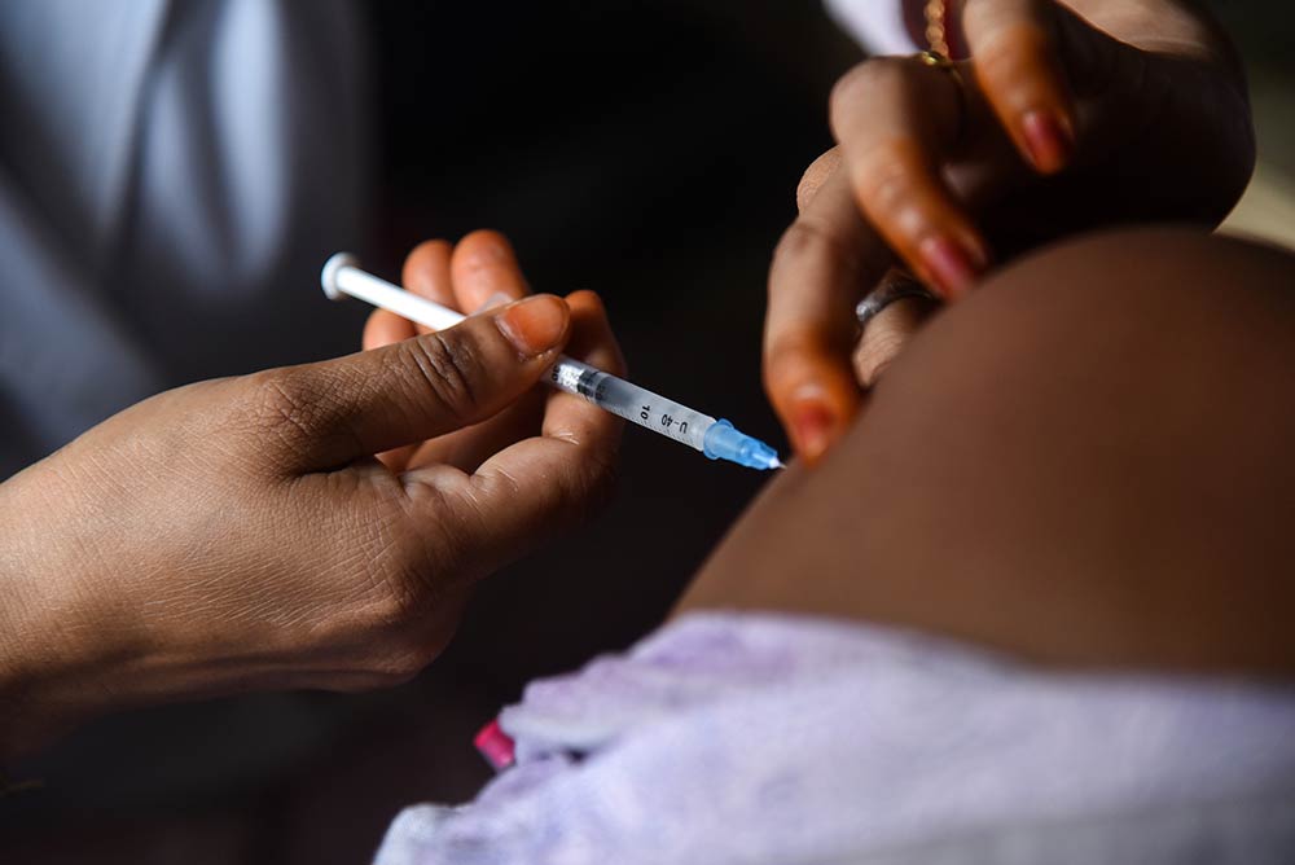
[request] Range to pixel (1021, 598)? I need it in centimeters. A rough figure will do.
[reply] That's 25 centimeters.
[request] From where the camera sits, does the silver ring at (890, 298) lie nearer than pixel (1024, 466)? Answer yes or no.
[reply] No
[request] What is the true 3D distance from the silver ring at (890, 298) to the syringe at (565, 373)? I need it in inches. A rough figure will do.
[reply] The distance is about 3 inches.
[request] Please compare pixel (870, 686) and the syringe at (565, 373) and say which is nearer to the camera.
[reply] Pixel (870, 686) is closest.
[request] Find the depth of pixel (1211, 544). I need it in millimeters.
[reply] About 246 millimeters.
